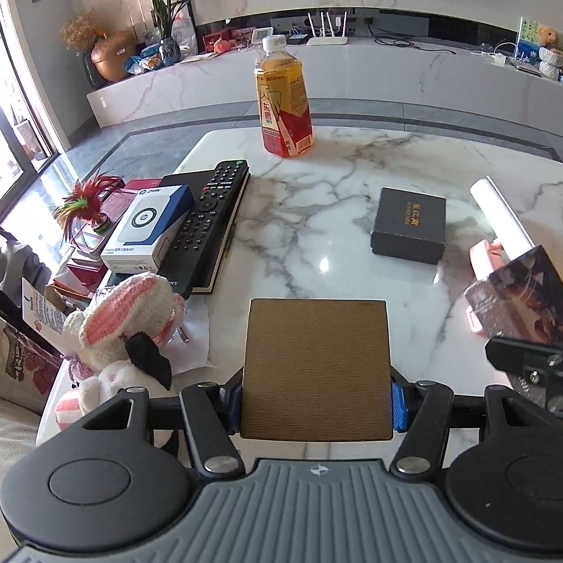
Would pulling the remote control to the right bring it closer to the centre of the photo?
Yes
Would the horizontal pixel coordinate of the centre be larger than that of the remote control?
Yes
